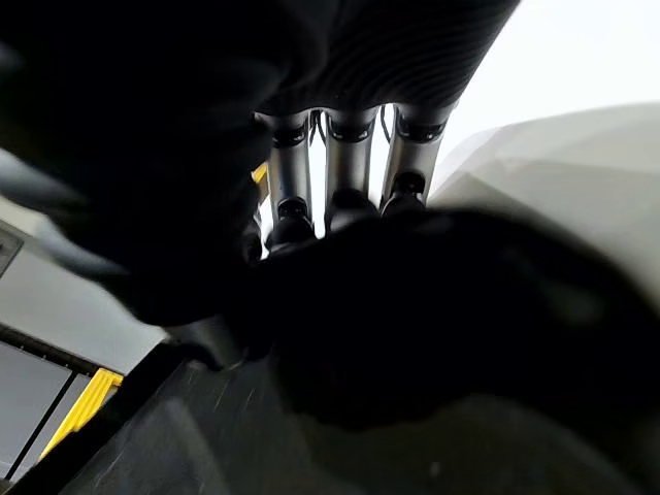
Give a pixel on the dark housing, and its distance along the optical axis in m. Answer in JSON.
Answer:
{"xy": [464, 341], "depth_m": 0.084}

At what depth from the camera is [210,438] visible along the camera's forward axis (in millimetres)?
67

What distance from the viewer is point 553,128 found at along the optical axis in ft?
0.362

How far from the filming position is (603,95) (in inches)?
3.84

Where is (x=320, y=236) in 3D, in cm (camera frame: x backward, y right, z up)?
(-17.7, -0.1, 1.4)

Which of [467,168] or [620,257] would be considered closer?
[620,257]

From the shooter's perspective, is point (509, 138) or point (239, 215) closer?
point (239, 215)

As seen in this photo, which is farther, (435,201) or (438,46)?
(435,201)

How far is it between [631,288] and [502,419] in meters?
0.059

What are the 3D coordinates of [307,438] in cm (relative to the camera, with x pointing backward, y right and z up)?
(-6.6, -0.3, -3.8)

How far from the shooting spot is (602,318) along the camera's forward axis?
3.43 inches

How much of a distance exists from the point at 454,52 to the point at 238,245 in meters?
0.060

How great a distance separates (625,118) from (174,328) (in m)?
0.140

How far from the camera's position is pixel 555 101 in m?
0.110

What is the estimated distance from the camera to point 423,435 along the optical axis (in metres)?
0.064

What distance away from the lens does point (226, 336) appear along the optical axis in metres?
0.074

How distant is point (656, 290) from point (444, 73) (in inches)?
3.22

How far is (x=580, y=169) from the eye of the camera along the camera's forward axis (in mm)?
102
